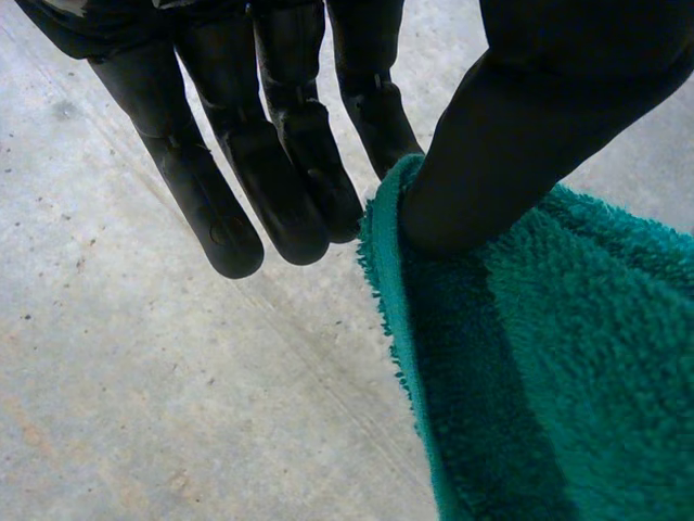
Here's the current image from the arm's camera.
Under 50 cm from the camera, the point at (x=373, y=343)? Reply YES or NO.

NO

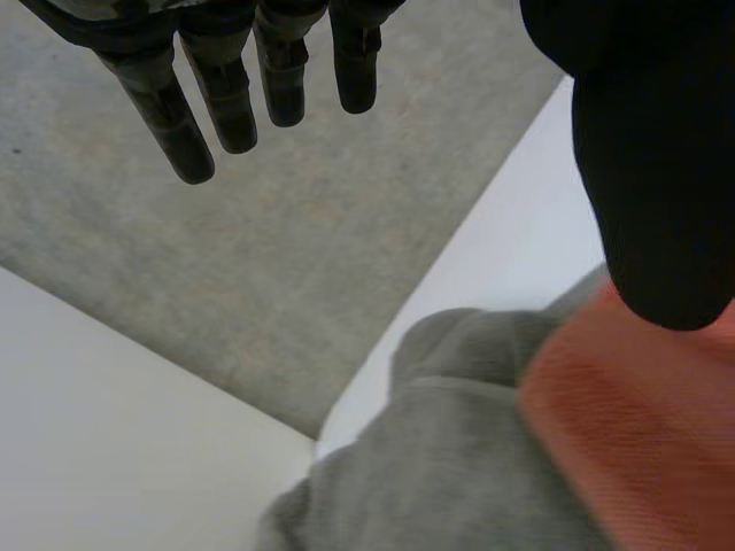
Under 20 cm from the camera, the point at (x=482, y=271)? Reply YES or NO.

NO

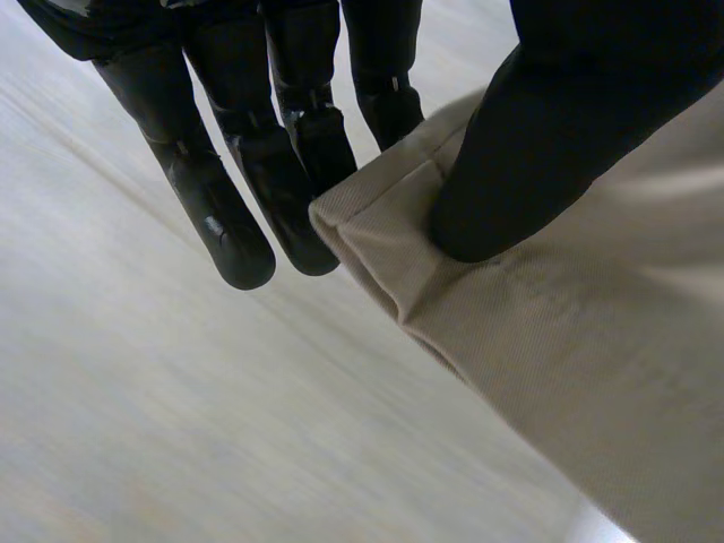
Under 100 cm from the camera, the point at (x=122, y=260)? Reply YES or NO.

YES

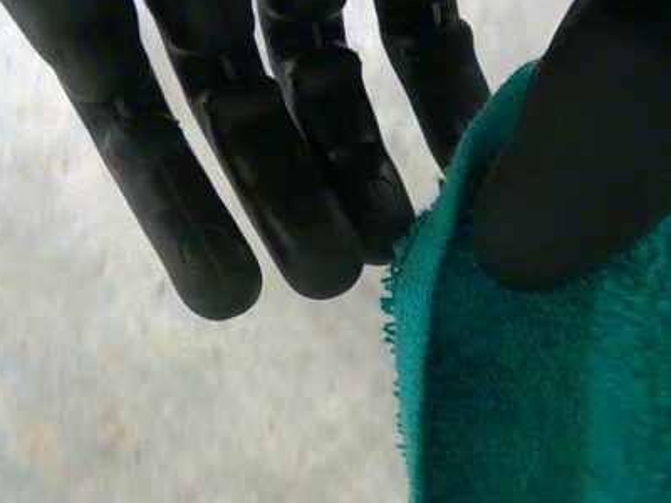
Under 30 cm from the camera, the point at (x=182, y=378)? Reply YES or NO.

NO

